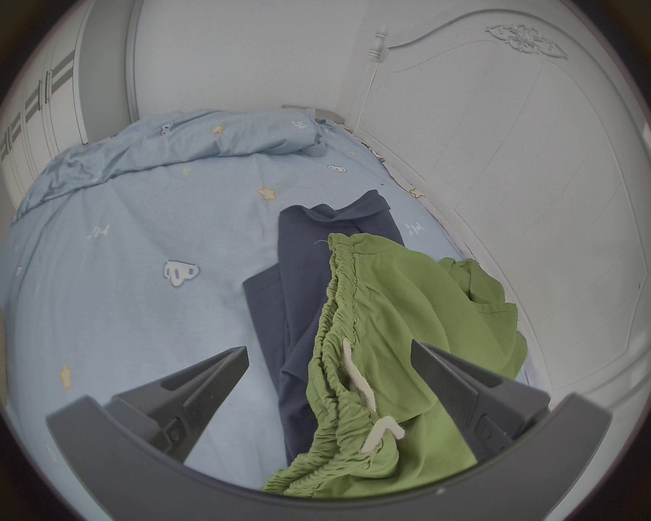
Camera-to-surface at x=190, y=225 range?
I'd estimate 22.2 centimeters.
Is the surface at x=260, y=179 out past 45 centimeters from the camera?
Nope.
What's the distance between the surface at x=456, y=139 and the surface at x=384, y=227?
I get 37.5 centimeters.
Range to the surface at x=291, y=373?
Around 13.7 centimeters.
